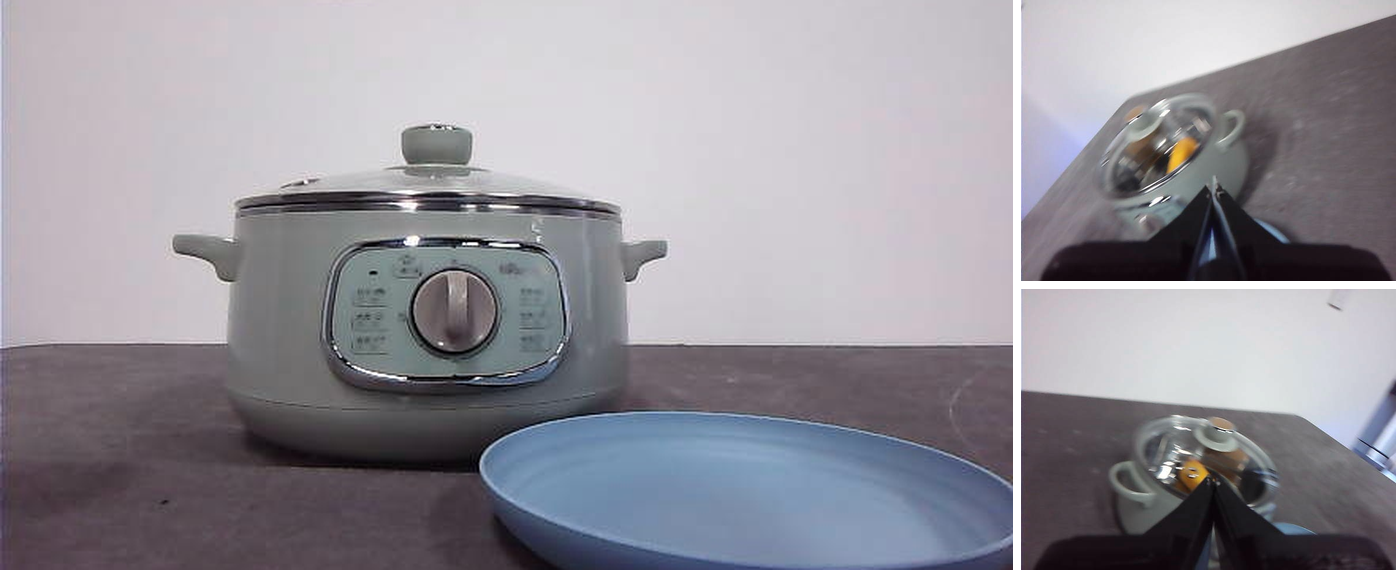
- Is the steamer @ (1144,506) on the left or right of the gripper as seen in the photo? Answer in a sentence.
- With respect to the fingers, the steamer @ (1144,506) is located on the left.
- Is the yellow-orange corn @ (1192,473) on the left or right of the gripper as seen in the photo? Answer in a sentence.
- With respect to the fingers, the yellow-orange corn @ (1192,473) is located on the left.
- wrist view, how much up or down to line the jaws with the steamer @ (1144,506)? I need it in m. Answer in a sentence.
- In the gripper frame, the steamer @ (1144,506)'s up/down displacement from the approach line is 0.138 metres down.
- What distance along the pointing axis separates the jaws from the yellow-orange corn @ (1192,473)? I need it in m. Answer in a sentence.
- Projected onto the approach axis, the distance from the fingertips to the yellow-orange corn @ (1192,473) comes to 0.207 metres.
